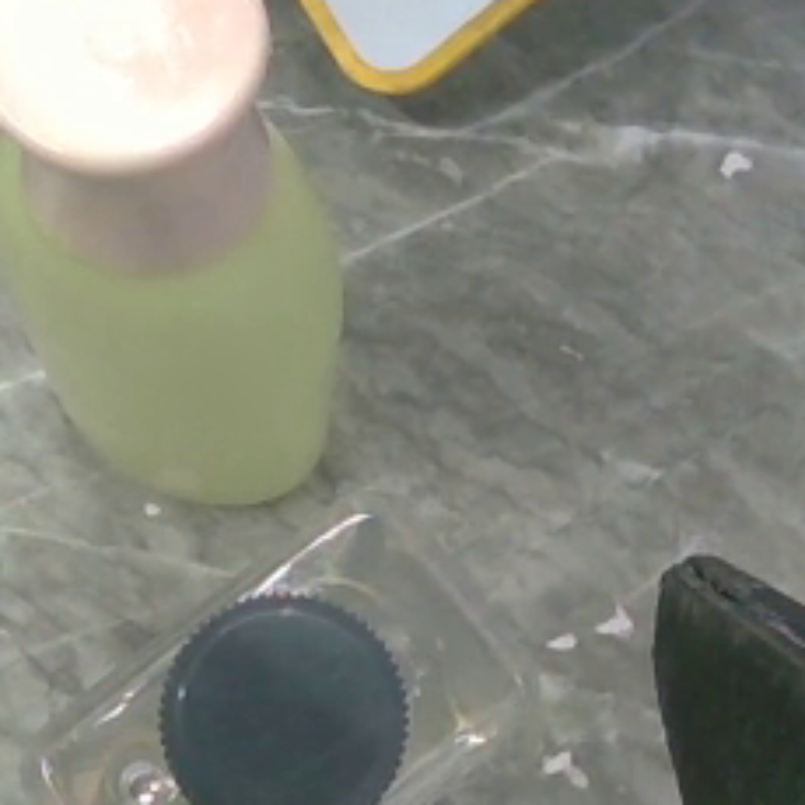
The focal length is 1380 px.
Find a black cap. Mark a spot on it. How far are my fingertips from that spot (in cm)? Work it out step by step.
Where the fingertips would meet: pixel (270, 569), depth ≈ 14.9 cm
Black cap: pixel (285, 694), depth ≈ 19.3 cm
Forward = object depth − fingertip depth = 19.3 − 14.9 = 4.4 cm
Right of the fingertips ≈ 0.1 cm
Down from the fingertips ≈ 2.2 cm
Distance = √(forward² + right² + down²) = √(4.4² + 0.1² + 2.2²) = 4.9 cm
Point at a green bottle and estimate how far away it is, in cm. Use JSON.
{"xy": [159, 239], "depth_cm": 24.3}
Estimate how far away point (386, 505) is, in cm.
38.5
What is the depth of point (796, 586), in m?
0.38
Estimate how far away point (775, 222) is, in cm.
41.3
